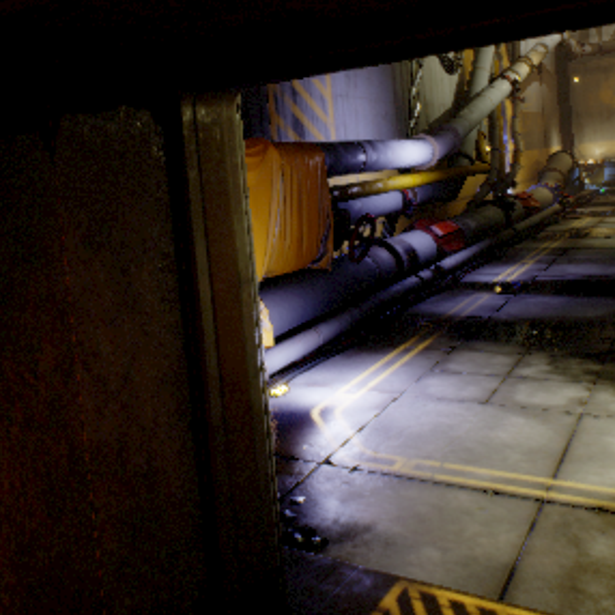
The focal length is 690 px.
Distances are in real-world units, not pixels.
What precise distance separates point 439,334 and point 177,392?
20.2 ft

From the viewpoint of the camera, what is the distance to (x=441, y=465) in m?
4.96

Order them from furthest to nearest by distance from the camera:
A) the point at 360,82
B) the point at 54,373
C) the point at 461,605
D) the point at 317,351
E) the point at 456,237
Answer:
the point at 456,237 > the point at 360,82 > the point at 317,351 > the point at 461,605 > the point at 54,373

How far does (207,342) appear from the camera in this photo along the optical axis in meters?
2.59

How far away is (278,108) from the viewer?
10.0 m

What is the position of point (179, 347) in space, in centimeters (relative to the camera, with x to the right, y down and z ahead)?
(-47, 13, 253)

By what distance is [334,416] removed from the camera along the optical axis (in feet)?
19.8

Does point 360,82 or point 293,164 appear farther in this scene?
point 360,82

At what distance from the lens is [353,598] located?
354 centimetres

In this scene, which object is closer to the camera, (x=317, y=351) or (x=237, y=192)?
(x=237, y=192)

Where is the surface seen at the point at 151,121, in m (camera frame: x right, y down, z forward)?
(-0.55, -0.66, 2.34)

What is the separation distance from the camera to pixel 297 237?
27.1ft

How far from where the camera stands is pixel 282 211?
7902 millimetres

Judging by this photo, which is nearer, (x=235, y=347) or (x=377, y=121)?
(x=235, y=347)

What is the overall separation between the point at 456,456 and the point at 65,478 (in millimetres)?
3482

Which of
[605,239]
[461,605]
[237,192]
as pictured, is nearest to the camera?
[237,192]

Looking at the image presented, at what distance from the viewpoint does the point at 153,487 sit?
2.45 meters

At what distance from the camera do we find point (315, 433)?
18.7 ft

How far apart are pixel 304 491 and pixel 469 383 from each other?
240 centimetres

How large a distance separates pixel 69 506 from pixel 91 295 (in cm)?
62

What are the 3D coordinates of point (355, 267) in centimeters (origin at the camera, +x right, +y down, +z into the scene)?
(66, -60, 967)

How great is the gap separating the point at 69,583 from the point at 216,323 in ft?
3.15

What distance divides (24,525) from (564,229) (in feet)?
55.5
